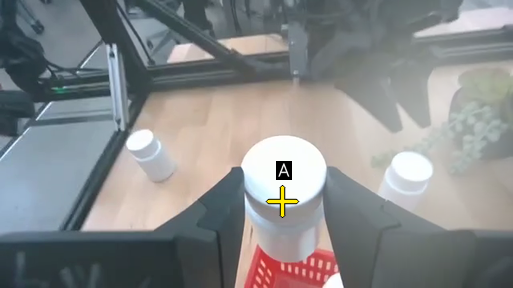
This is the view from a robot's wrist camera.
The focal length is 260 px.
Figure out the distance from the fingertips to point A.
16 mm.
